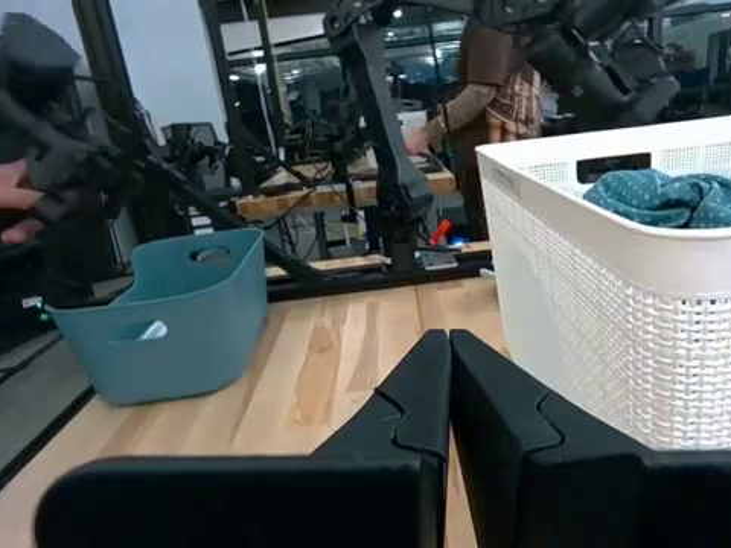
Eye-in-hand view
Query: Work out how far point [142, 261] is from the camera's viewpoint.
Options: 284 mm | 709 mm | 449 mm | 1121 mm
Result: 709 mm
Query: Let me know the depth of point [585, 139].
Options: 1369 mm | 973 mm | 491 mm | 691 mm
Result: 491 mm
Query: please estimate depth for point [626, 387]
Options: 205 mm | 411 mm | 1656 mm | 825 mm
Result: 205 mm
Query: what is distance between point [282, 324] and point [626, 387]
Options: 1502 mm | 536 mm | 1065 mm | 756 mm
Result: 536 mm
Query: How much distance separates the camera from point [544, 363]?
Options: 353 mm | 712 mm | 175 mm
Result: 353 mm
Query: Compare the depth of point [651, 204] and point [6, 493]. Which is farther?
Options: point [6, 493] | point [651, 204]
Result: point [6, 493]
Query: What's the distance to point [282, 324] from the camera position?
Options: 691 mm | 1975 mm | 1392 mm | 981 mm
Result: 691 mm
